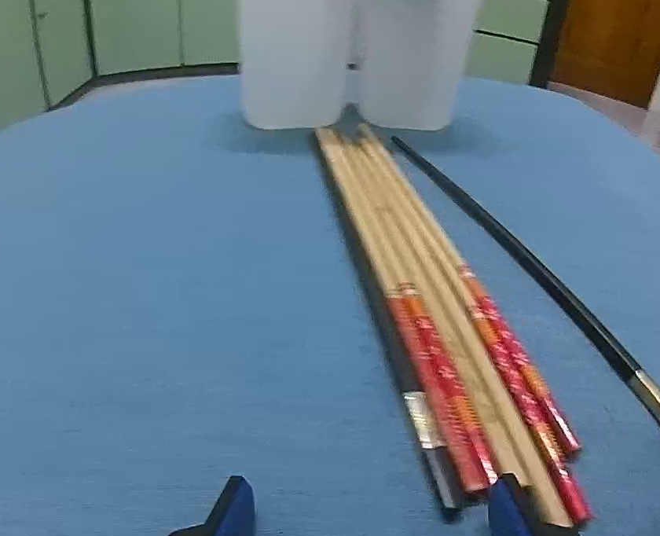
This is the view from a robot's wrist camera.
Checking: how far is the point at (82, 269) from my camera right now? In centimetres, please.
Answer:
18.9 cm.
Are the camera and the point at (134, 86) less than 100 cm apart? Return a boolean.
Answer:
False
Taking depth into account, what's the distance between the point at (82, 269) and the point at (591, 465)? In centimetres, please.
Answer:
approx 20.8 cm
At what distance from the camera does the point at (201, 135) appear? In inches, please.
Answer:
Roughly 11.4 in.
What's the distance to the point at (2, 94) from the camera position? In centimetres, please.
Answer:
Approximately 132.9 cm.
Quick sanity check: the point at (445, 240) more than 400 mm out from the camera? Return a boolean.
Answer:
False
